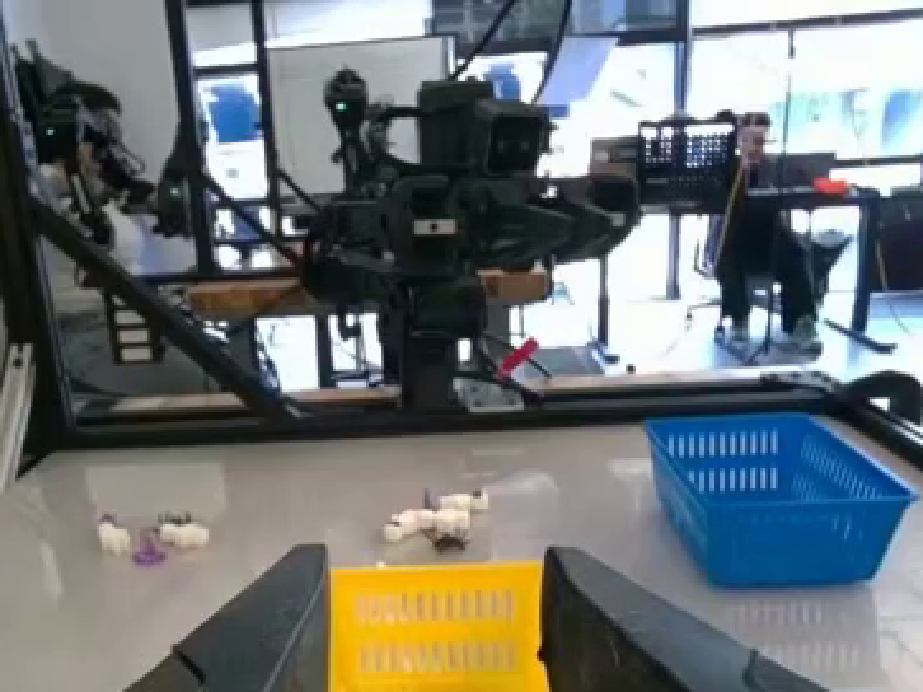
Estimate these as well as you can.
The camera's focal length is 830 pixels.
Question: Which way to the blue basket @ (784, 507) from the tool tip, left or right?
(1) right
(2) left
Answer: 1

Question: In the approach direction, what's the distance between the fingertips and the blue basket?
(1) 1108 millimeters
(2) 304 millimeters
(3) 581 millimeters
Answer: 2

